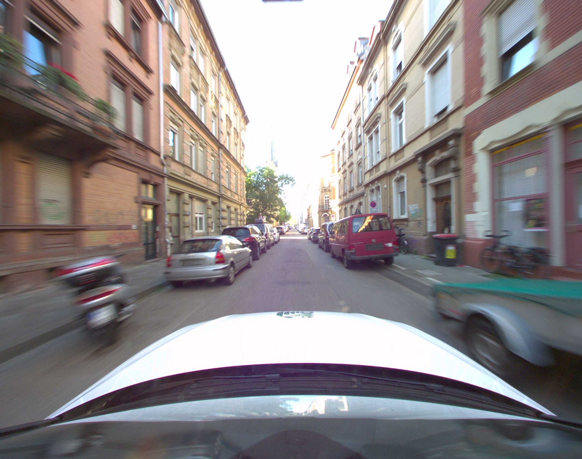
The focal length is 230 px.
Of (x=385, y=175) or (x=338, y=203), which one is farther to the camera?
(x=338, y=203)

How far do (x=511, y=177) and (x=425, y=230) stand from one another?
146 inches

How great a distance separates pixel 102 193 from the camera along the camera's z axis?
7414mm

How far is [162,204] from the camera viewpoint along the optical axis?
35.5 ft

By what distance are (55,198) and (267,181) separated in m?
34.6

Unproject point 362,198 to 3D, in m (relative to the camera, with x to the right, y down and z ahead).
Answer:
(5.92, -2.53, 18.67)

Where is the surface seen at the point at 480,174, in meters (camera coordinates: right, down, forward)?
(5.86, -1.68, 6.94)

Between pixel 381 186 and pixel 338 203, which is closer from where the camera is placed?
pixel 381 186

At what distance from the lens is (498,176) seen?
22.7 feet

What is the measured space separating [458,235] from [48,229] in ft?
39.9

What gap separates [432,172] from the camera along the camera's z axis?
31.2ft

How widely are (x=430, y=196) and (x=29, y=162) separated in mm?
12839

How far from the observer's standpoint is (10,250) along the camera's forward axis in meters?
4.97

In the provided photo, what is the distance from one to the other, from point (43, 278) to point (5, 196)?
199 centimetres

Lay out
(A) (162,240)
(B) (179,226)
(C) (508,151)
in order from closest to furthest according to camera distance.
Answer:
(C) (508,151)
(A) (162,240)
(B) (179,226)

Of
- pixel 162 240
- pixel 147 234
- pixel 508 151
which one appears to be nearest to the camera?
pixel 508 151

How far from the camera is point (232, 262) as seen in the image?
261 inches

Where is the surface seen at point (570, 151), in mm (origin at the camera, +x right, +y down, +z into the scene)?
(6297, -1743, 5053)

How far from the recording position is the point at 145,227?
9.94 m

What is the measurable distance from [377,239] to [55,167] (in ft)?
31.9

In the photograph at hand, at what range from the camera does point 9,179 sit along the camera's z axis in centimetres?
505

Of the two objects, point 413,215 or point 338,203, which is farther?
point 338,203

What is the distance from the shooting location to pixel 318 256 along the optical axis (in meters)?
11.7
